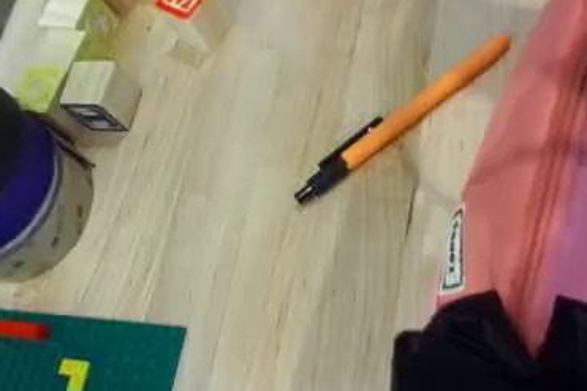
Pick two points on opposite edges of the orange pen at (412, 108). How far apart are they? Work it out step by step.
True size ≈ 14.4 cm
Opposite edges: (295, 196), (510, 37)
Apparent size = sqrt((510 - 295)^2 + (196 - 37)^2) = 267 px
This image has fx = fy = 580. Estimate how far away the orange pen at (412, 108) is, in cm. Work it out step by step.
Depth = focal length * true size / apparent size = 580 * 14.4 / 267 = 31.3 cm
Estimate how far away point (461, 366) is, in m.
0.141
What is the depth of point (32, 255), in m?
0.322
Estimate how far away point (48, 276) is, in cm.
33.4
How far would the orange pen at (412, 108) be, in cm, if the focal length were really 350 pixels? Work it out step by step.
Depth = focal length * true size / apparent size = 350 * 14.4 / 267 = 18.9 cm
